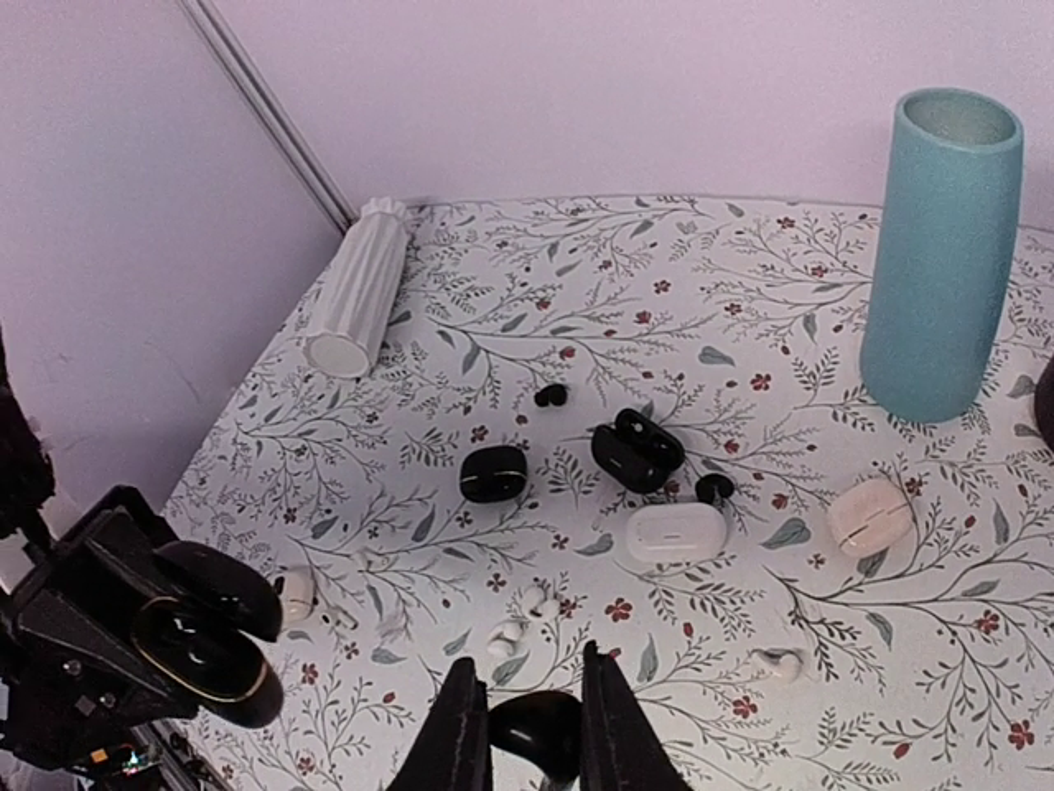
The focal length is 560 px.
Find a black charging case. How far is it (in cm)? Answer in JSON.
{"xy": [491, 470], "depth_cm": 42.0}
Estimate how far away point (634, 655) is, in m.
0.324
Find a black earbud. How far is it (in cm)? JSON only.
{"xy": [550, 396], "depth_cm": 46.3}
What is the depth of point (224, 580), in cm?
13.8
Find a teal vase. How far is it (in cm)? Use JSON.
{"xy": [952, 182], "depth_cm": 20.1}
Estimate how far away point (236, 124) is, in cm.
66.4
